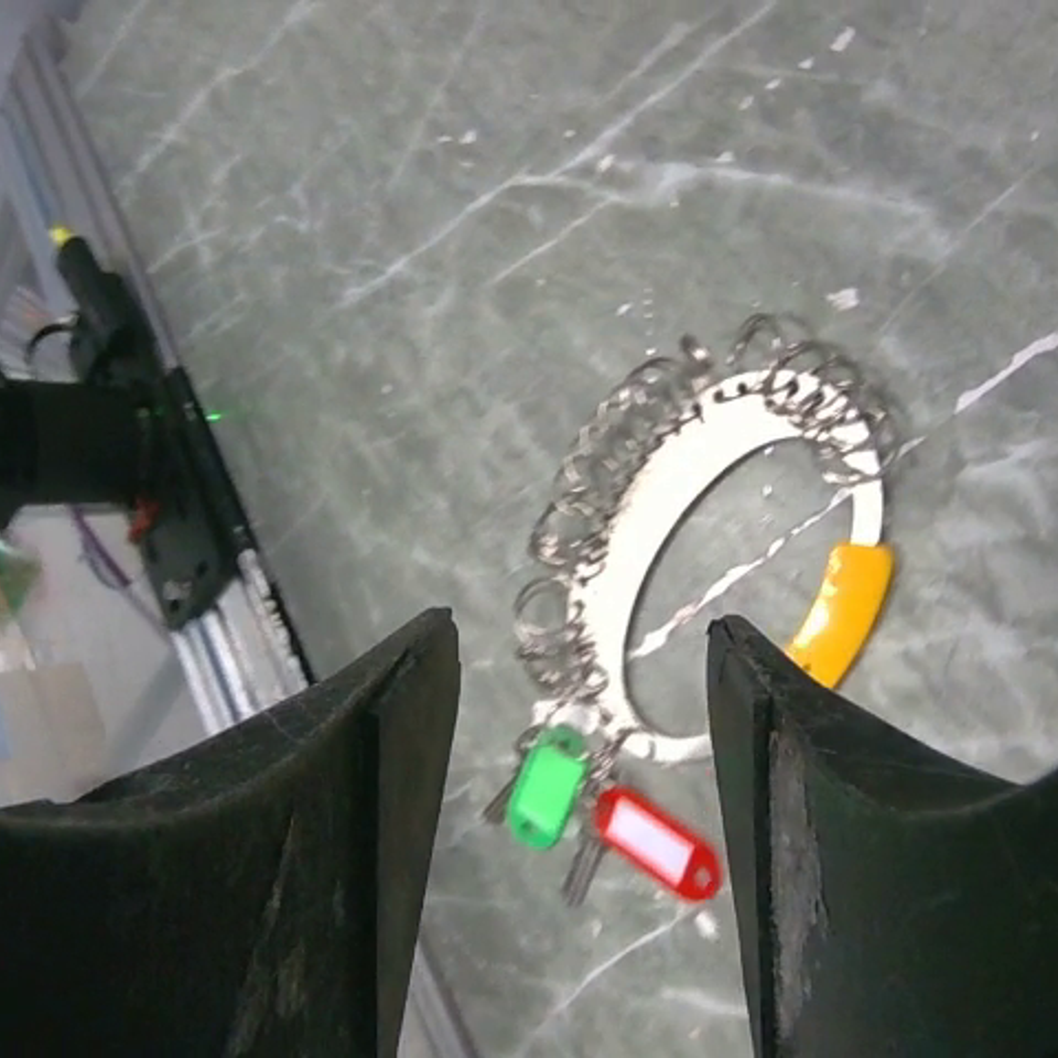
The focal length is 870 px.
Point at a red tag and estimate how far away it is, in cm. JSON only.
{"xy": [635, 827], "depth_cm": 28.5}
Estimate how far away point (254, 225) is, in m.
0.41
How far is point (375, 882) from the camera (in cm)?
9.6
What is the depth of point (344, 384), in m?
0.37
